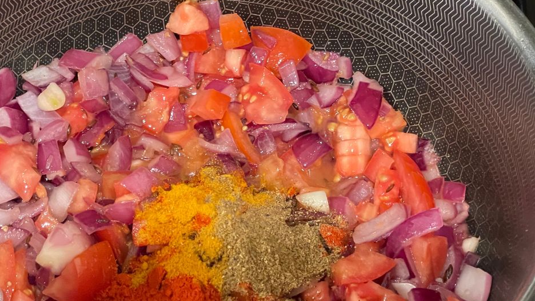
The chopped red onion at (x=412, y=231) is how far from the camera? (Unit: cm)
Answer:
33.2 centimetres
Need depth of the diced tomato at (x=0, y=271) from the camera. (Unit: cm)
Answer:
31.8 centimetres
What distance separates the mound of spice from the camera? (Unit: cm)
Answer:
31.8 centimetres
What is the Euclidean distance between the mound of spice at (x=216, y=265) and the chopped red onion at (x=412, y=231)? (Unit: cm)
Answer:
7.0 centimetres
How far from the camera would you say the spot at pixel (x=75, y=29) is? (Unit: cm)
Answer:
36.1 centimetres
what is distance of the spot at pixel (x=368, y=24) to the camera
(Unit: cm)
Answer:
35.9 centimetres
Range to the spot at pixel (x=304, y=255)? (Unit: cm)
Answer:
32.3 centimetres
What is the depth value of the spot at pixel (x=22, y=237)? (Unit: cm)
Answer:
33.3 centimetres
